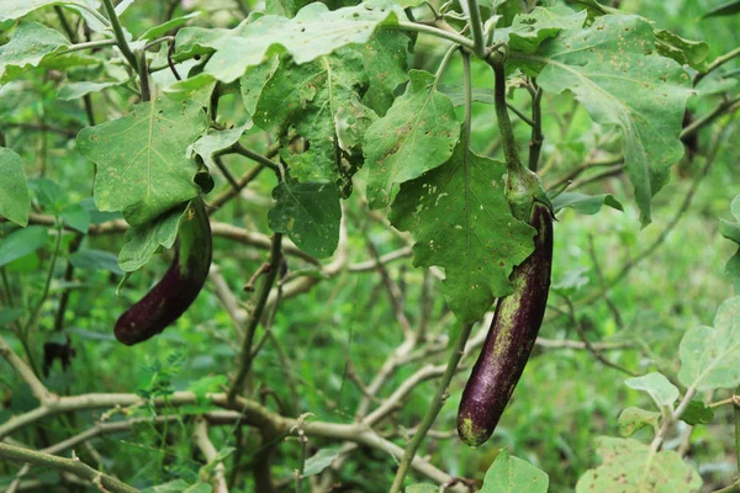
Query: which is nearer, the large green leaf seen at (623, 94) or the small leaf seen at (307, 216)
A) the small leaf
B) the large green leaf
Result: B
Query: which is nearer, the long eggplant seen at (509, 338) or the twig seen at (257, 314)
A) the long eggplant
B) the twig
Result: A
Query: the depth at the spot at pixel (739, 337)?
A) 175 cm
B) 88 cm
Result: B
Query: From where this photo was taken, how far away is the leaf with holes seen at (464, 229)?
A) 62 cm
B) 91 cm
Result: B
Query: Could you check if the spot at pixel (352, 105) is closer to the camera than 70 cm?
A) Yes
B) No
Result: B
